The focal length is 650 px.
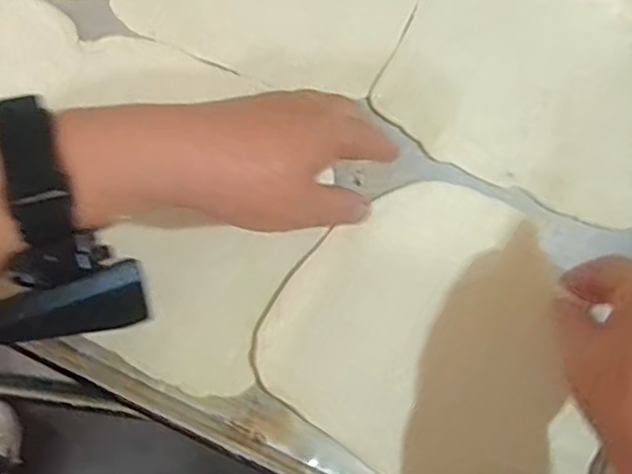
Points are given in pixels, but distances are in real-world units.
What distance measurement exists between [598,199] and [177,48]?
28.9cm

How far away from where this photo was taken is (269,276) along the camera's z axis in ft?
1.297

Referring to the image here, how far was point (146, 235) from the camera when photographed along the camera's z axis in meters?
0.375

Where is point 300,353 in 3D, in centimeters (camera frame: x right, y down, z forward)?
(-1.2, 6.8, 39.2)

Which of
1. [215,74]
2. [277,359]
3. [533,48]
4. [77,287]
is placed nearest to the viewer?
[77,287]

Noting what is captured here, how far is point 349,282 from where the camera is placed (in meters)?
0.411

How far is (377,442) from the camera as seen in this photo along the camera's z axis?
0.391m

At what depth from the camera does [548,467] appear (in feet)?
1.319

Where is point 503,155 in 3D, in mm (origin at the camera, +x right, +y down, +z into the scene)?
(117, -54, 451)

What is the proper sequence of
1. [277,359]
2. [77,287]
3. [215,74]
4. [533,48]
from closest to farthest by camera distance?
[77,287] → [277,359] → [215,74] → [533,48]

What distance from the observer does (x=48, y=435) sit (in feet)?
3.710

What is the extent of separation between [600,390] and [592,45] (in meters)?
0.264

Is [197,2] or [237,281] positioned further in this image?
[197,2]

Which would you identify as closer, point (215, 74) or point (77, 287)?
point (77, 287)

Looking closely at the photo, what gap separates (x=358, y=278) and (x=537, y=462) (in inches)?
5.40

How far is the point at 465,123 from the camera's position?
0.450m

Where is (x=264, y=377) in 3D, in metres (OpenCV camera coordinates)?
(-0.032, 0.080, 0.377)

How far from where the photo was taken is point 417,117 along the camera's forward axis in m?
0.441

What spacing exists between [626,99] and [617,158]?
46 millimetres

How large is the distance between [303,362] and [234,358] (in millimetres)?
41

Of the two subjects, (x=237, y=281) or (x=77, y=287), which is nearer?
(x=77, y=287)

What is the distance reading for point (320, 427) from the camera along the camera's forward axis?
1.261 feet

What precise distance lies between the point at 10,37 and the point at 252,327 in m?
0.245
